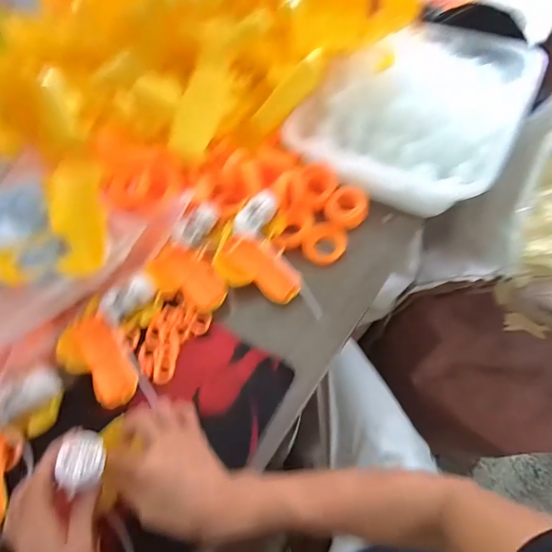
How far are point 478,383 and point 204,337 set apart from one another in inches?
18.29

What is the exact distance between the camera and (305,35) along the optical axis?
55.6 cm

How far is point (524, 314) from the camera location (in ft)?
1.531

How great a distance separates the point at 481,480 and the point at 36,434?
1.052m

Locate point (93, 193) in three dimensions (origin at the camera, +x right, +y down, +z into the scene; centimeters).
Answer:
(-23.9, -10.7, 46.4)

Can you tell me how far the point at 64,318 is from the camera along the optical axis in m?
0.471

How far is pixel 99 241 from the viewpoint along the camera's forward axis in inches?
18.10

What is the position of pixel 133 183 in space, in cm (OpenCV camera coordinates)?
(-19.5, -12.6, 48.6)

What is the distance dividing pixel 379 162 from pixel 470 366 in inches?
14.75

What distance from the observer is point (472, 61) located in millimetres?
547

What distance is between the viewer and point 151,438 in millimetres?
349

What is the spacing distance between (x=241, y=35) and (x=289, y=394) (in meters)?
0.545

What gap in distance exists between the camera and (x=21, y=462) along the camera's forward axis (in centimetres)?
38.5

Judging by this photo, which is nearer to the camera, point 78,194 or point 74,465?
point 74,465

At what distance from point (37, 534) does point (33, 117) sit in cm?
51.7

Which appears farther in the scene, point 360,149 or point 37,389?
point 360,149

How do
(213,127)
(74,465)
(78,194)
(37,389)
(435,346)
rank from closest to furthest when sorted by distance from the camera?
1. (74,465)
2. (37,389)
3. (78,194)
4. (213,127)
5. (435,346)

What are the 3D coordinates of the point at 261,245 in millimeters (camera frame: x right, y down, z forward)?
(-19, -42, 487)

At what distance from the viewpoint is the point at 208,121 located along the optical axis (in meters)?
0.512

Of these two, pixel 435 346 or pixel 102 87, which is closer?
pixel 102 87

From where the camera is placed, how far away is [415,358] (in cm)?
66.4

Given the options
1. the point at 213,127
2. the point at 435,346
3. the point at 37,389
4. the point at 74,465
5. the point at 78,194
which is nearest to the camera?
the point at 74,465

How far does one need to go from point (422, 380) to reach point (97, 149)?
0.656 metres
